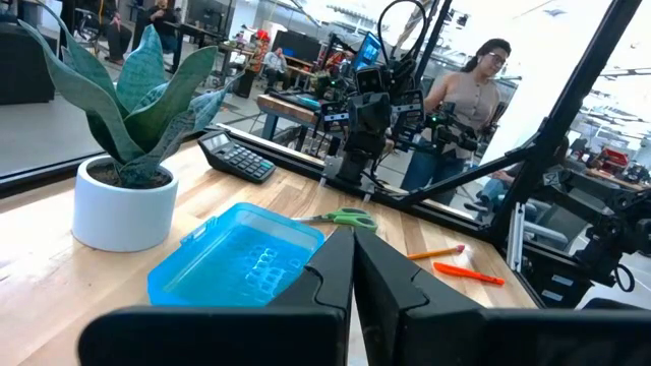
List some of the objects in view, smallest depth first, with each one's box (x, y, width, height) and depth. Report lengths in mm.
1. potted plant: [19, 5, 209, 247], 321 mm
2. blue plastic box: [147, 203, 177, 104], 408 mm
3. orange utility knife: [433, 262, 72, 24], 551 mm
4. black calculator: [198, 130, 78, 53], 637 mm

